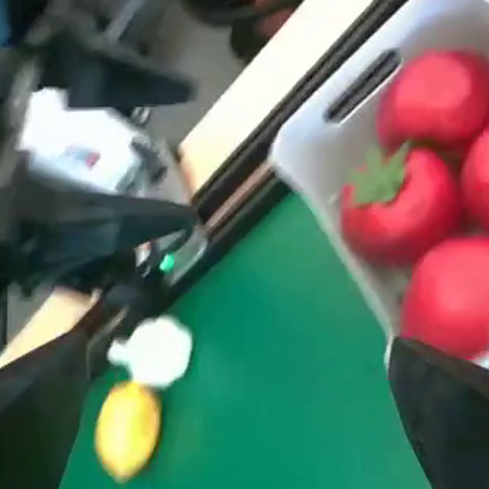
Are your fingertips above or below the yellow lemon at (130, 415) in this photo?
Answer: Above
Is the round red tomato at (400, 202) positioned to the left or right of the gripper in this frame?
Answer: Right
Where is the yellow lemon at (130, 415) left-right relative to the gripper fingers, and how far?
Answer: 6.9 centimetres to the left
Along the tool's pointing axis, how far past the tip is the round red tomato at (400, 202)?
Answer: 15.4 centimetres
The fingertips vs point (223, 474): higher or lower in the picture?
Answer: Higher
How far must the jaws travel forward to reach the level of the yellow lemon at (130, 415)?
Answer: 23.5 centimetres
